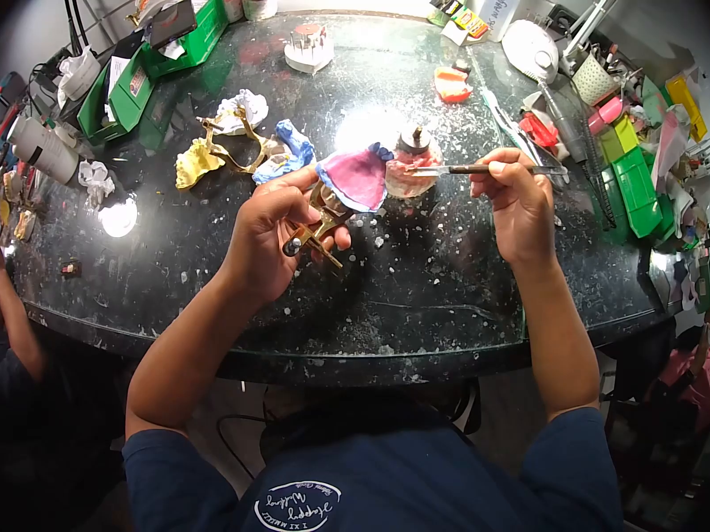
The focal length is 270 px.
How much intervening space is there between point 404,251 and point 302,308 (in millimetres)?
122

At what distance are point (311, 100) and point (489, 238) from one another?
28.5 centimetres

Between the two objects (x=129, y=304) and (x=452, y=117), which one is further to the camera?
(x=452, y=117)

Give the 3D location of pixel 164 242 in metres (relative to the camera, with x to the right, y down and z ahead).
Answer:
(-0.231, -0.028, 0.270)

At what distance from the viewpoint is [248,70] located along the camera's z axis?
0.311 m

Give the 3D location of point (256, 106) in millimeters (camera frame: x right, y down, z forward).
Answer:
(-117, -188, 268)

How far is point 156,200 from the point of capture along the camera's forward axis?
27.6 centimetres

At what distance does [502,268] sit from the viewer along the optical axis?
0.945 ft

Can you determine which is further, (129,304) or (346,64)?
(346,64)

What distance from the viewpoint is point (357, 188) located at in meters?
0.225

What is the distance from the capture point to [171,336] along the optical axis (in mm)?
196

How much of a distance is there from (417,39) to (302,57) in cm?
21.6

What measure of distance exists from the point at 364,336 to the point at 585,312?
322 mm

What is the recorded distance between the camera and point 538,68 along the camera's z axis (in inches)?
12.78

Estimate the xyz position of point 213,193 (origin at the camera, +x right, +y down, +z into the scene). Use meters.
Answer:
(-0.167, -0.084, 0.283)

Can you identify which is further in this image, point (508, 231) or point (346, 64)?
point (346, 64)

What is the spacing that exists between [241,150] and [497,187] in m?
0.300

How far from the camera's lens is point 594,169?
331 mm

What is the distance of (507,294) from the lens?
0.285 metres

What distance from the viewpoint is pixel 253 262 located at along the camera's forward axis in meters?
0.176

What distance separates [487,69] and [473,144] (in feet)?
0.660
